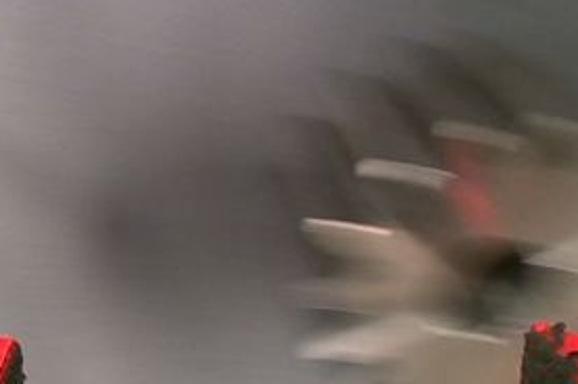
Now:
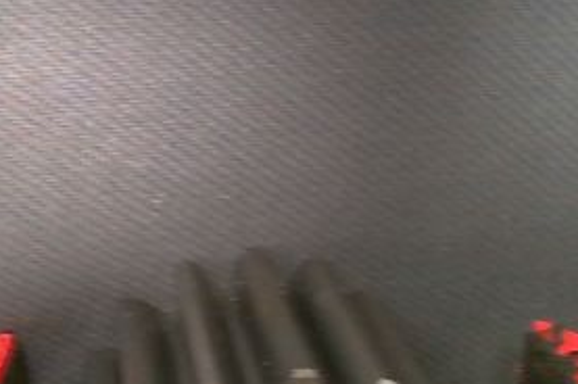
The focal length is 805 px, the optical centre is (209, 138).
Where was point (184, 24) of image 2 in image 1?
out of view
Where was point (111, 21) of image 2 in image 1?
out of view
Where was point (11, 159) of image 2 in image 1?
out of view
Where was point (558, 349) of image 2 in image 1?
on the gripper
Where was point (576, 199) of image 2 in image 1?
out of view
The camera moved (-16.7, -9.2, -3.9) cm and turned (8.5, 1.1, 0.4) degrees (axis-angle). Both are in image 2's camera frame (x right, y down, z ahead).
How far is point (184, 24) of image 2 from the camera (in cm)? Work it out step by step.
Same point in image 1: out of view, so can't triangulate
Depth by eye ≈ 8.8 cm
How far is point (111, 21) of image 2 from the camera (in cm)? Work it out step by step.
Same point in image 1: out of view, so can't triangulate
Depth by eye ≈ 8.7 cm
